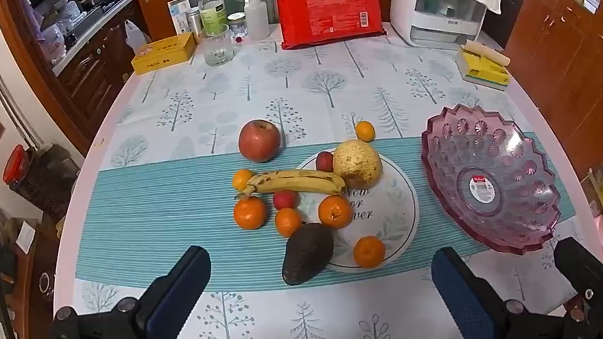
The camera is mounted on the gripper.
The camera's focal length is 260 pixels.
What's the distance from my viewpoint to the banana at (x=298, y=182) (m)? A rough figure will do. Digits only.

0.36

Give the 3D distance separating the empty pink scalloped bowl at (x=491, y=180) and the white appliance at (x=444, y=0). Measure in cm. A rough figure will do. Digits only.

48

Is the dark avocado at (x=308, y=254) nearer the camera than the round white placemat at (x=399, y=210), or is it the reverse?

dark avocado

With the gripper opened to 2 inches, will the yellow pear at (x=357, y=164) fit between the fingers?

No.

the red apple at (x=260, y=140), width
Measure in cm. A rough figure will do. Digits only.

7

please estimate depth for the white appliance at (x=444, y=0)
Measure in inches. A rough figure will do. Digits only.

20

